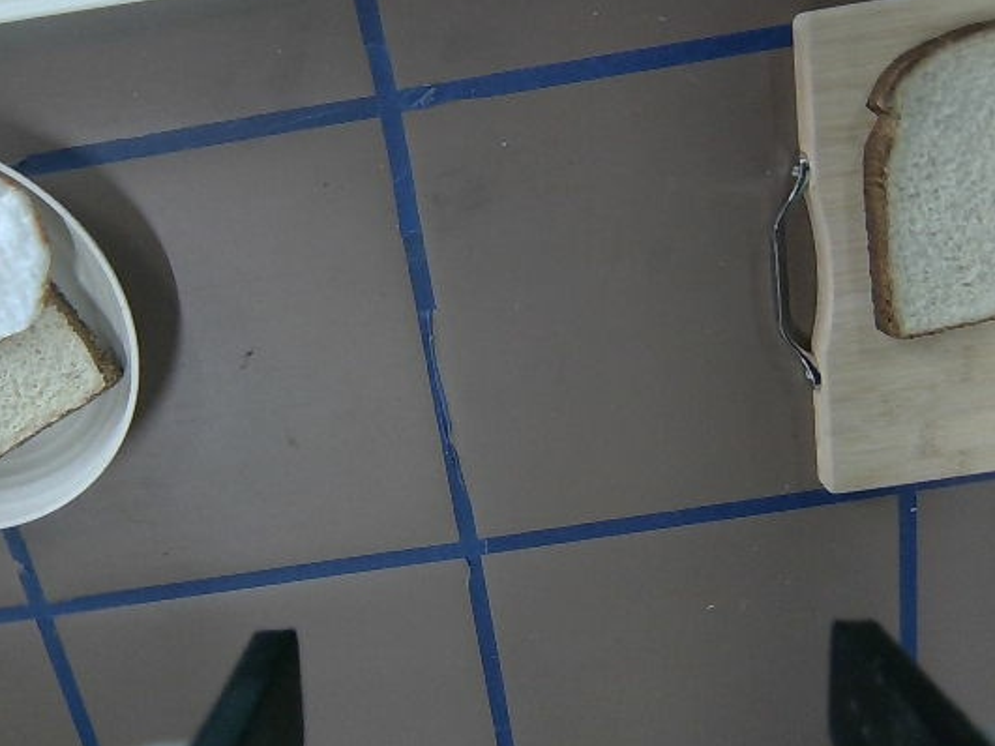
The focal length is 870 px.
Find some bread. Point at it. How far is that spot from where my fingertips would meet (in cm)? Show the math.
Where the fingertips would meet: pixel (558, 643), depth ~ 16.0 cm
Bread: pixel (975, 165), depth ~ 39.0 cm
Ahead = object depth - fingertip depth = 39.0 - 16.0 = 23.0 cm
Right of the fingertips ~ 20.4 cm
Down from the fingertips ~ -13.1 cm
Distance = sqrt(ahead**2 + right**2 + down**2) = sqrt(23.0**2 + 20.4**2 + (-13.1)**2) = 33.4 cm
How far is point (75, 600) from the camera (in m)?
0.48
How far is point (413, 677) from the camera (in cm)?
50.1
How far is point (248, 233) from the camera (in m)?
0.42
